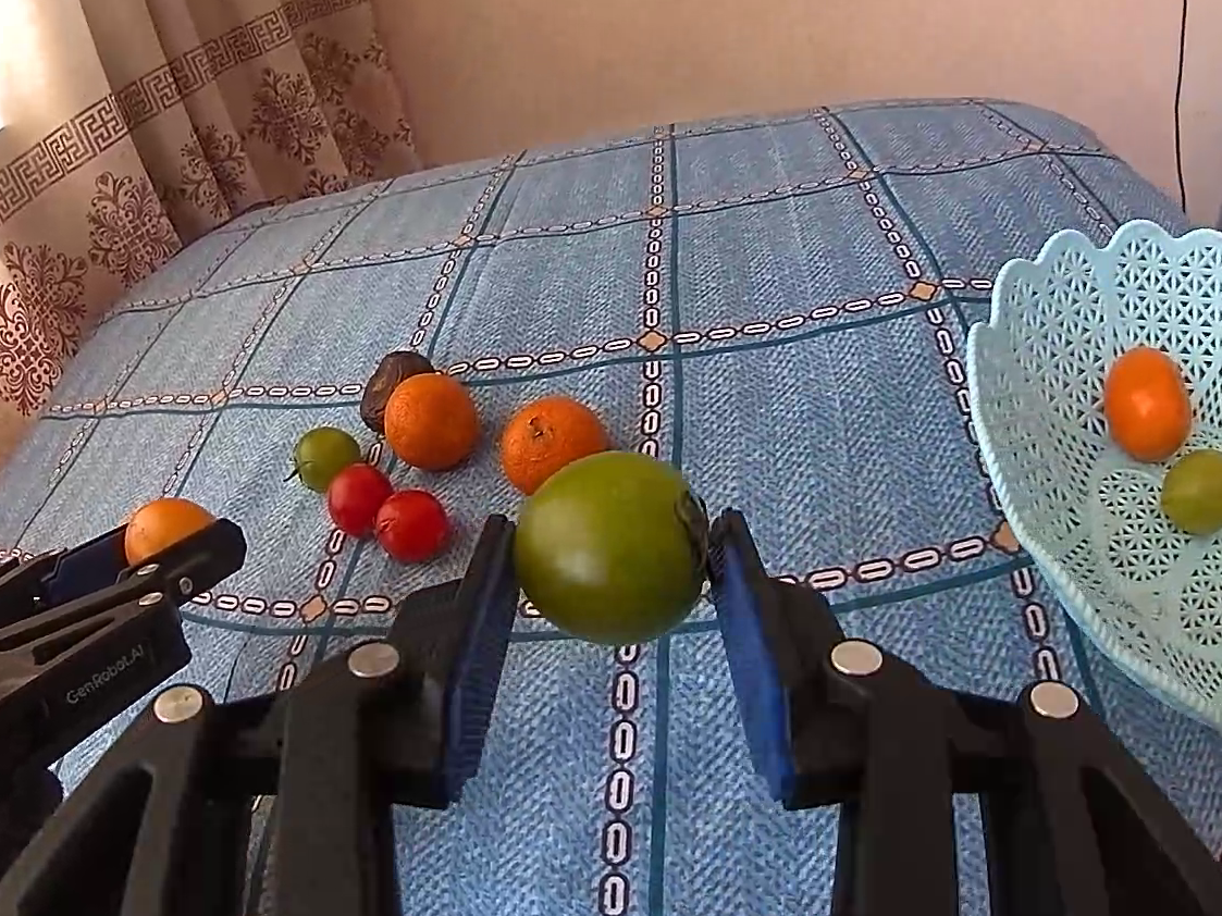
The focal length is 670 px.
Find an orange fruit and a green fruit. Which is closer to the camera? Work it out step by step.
Orange fruit: pixel (552, 431), depth ≈ 23.8 cm
Green fruit: pixel (612, 539), depth ≈ 10.7 cm
Comparison: 10.7 < 23.8
Closer to the camera: green fruit
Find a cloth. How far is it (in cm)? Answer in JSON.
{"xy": [763, 298], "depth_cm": 31.4}
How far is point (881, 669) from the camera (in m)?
0.076
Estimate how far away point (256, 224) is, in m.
0.567
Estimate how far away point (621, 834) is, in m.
0.151
